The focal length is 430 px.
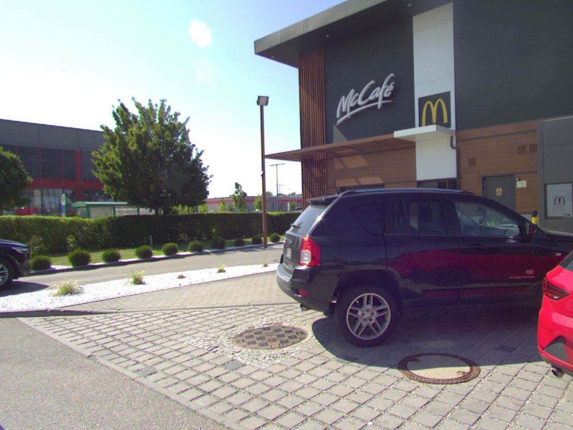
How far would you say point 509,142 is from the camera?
13.7 m

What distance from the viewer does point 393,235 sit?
4596 mm

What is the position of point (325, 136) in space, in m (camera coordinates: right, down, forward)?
(1.81, -3.50, 19.47)

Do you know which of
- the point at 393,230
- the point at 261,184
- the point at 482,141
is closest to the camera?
the point at 393,230

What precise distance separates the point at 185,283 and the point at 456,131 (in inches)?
441

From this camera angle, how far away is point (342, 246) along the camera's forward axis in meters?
4.32

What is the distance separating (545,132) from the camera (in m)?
11.9

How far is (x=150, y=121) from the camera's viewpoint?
68.8ft

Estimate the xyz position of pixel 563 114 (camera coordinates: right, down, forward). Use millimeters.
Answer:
(8634, -3044, 12522)

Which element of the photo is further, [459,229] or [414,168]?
[414,168]

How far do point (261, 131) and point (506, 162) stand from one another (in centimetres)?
921

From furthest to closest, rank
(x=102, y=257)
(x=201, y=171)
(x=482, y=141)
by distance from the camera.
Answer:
(x=201, y=171) > (x=102, y=257) > (x=482, y=141)

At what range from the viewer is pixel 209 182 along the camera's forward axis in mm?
21109

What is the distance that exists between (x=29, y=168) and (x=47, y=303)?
5035cm

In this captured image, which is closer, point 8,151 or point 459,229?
point 459,229

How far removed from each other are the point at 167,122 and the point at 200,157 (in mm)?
3246

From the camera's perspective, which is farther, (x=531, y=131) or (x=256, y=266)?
(x=531, y=131)

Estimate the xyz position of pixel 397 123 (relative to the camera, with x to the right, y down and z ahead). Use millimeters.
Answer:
(4501, -3574, 16770)

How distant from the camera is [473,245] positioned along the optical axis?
14.8ft

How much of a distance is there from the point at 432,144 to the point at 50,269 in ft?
43.3

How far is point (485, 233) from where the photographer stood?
17.1 ft

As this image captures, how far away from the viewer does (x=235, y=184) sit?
6097 cm

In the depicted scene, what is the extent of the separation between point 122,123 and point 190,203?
4.49 metres
